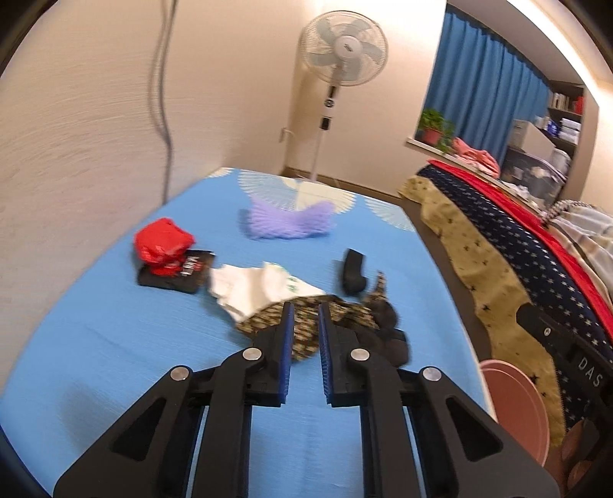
How far into the scene is the red crumpled wrapper at (163,241), counting from the camera in inches?
=> Approximately 9.1 inches.
Depth-wise, which is further back, the black packet at (180,274) or the blue-covered table at (115,337)?
=> the black packet
Work out how far the brown patterned wrapper at (303,322) is from the camera's viewpoint. In inches, please.
=> The camera is 7.7 inches from the brown patterned wrapper at (303,322).
Checking: how far is point (354,217) from my camera right now in inches?
=> Depth: 17.8 inches.
